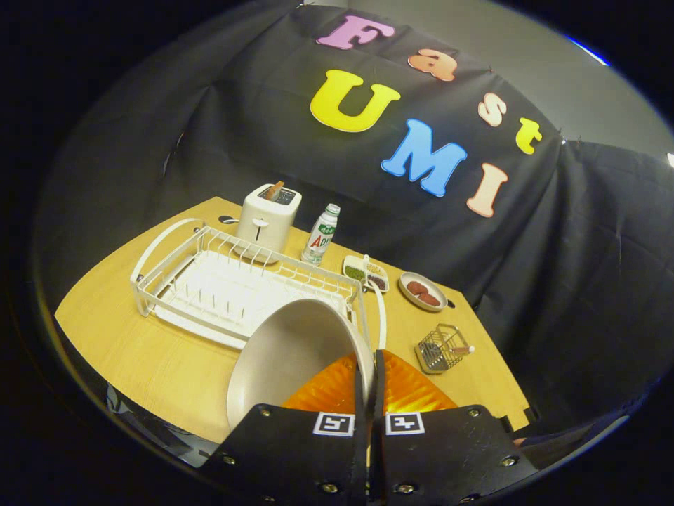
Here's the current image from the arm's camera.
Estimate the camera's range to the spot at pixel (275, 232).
50.8 centimeters
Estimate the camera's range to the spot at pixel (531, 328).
71.8 centimeters
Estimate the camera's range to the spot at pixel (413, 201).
93.0 centimeters
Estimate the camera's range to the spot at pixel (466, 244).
100.2 centimeters
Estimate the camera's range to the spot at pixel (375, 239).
99.5 centimeters
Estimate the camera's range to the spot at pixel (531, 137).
76.9 centimeters
